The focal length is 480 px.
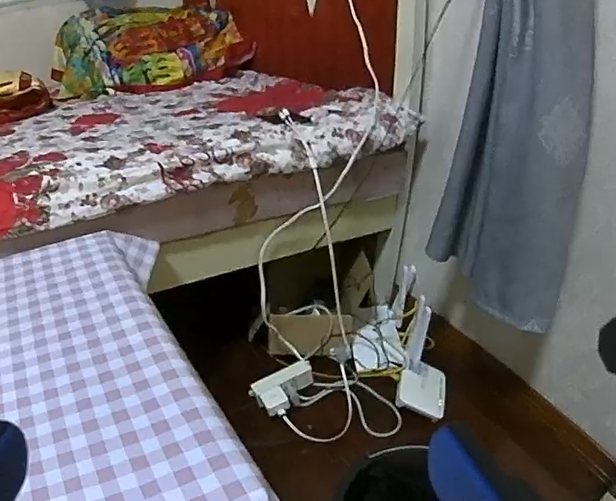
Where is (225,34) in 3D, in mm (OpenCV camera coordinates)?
(-252, -732, 1494)

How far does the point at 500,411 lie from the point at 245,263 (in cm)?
65.8

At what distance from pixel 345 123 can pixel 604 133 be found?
1.701 ft

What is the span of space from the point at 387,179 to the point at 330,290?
354 millimetres

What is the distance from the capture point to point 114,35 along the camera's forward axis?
1.409 meters

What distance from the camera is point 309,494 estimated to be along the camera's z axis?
0.788 metres

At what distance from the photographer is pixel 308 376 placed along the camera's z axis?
3.263ft

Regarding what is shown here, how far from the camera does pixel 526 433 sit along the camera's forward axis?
3.054 ft

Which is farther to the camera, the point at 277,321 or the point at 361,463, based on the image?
the point at 277,321

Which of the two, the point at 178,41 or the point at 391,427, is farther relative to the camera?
the point at 178,41

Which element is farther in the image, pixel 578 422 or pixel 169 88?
pixel 169 88

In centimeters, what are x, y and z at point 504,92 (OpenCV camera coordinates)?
(32.9, -25.8, 71.2)

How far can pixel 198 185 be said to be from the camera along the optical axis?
0.799 m

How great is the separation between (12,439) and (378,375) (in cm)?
104.0

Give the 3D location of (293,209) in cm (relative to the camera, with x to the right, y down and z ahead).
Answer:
(-2.9, -8.2, 95.3)

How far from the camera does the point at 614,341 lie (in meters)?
0.133

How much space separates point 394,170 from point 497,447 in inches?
25.58

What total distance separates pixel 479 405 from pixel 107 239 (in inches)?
33.67

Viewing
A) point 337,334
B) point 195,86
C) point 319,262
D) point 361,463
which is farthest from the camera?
point 195,86

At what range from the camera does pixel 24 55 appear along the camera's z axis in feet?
5.889

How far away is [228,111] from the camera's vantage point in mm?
1102

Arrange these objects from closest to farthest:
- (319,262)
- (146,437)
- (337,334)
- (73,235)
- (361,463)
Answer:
(146,437)
(361,463)
(73,235)
(337,334)
(319,262)

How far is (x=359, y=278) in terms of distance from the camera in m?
1.130
